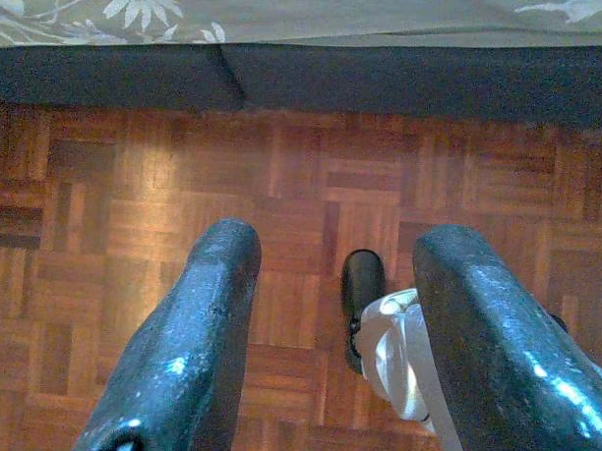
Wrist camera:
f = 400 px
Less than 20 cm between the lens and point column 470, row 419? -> yes
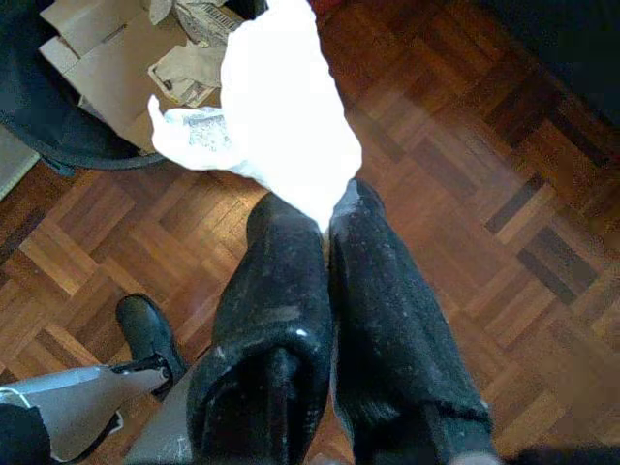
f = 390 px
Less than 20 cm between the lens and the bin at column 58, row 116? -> no
